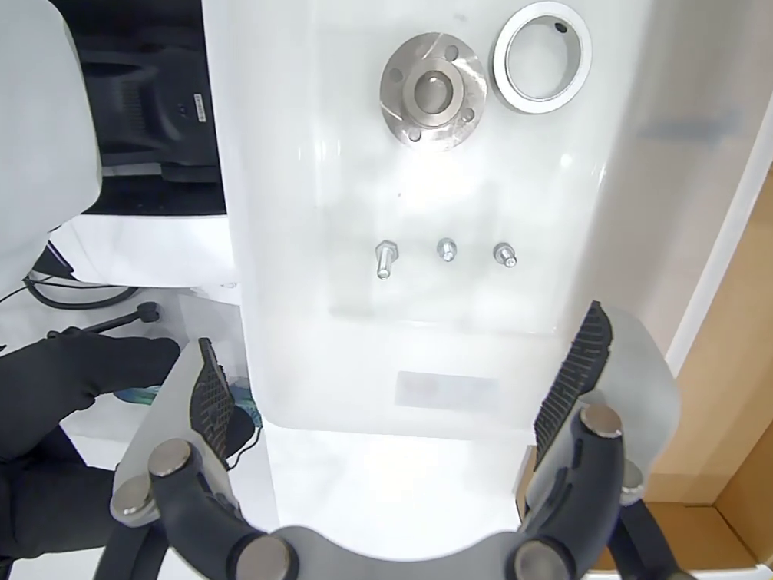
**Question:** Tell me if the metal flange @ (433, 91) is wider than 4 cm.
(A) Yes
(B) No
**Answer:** (A) Yes

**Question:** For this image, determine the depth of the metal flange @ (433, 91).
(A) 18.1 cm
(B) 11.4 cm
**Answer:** (A) 18.1 cm

